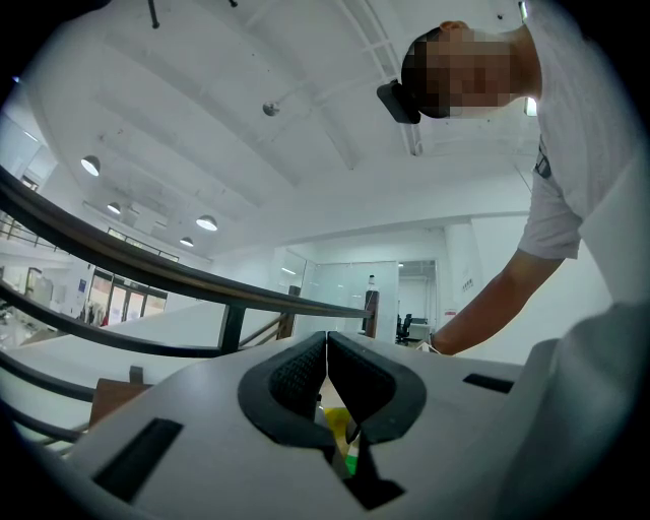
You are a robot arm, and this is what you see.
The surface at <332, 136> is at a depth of 7.9 feet.
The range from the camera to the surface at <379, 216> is 7.8 feet.
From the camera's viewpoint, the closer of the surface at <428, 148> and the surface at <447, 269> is the surface at <428, 148>.
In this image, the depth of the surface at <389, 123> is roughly 6.7 feet.
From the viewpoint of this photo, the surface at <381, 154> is 8.9 feet away.
